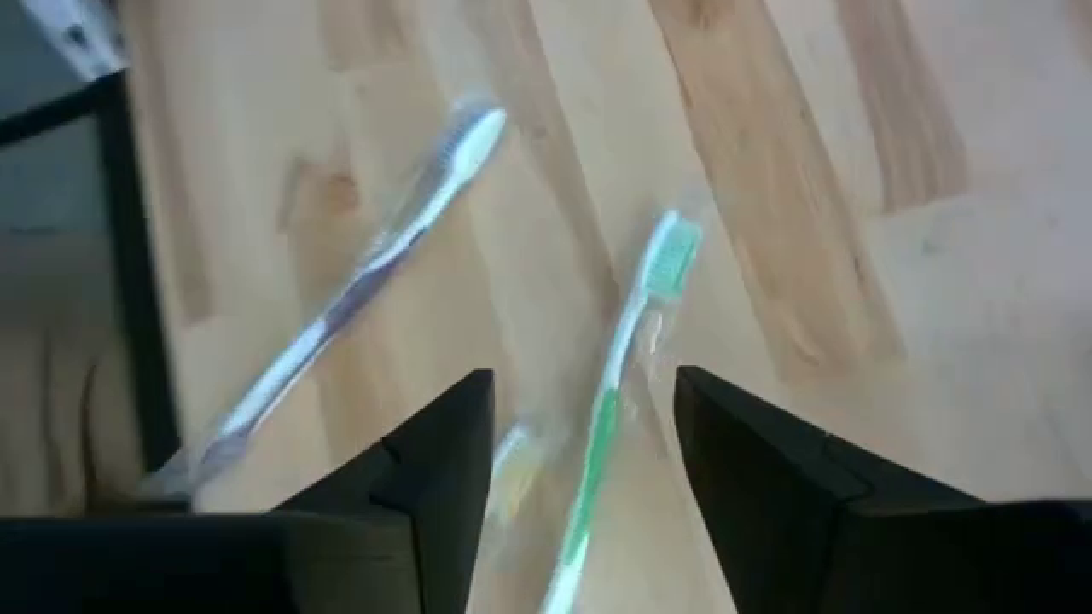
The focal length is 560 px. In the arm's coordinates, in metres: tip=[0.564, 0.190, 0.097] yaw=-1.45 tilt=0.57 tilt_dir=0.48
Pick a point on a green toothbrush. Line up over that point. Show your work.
Green toothbrush: pixel (611, 382)
Going straight down, the gripper lands at: (630, 397)
Gap right in the image ~ -0.006 m
Gap up in the image ~ 0.006 m
Image right, in the arm's axes = (cos(yaw), sin(yaw)) = (cos(-1.45), sin(-1.45)) = (0.121, -0.993)
Image up, in the arm's axes = (-sin(yaw), cos(yaw)) = (0.993, 0.121)
Move = gap right * image right + gap up * image up = -0.006 * (0.121, -0.993) + 0.006 * (0.993, 0.121) = (0.005, 0.007) m
Goal = tip + move = (0.564, 0.190) + (0.005, 0.007) = (0.569, 0.197) m
Distance to move = sqrt(0.005**2 + 0.007**2) = 0.009 m
Lined up already (within 0.02 m)? 0.009 < 0.02, so yes
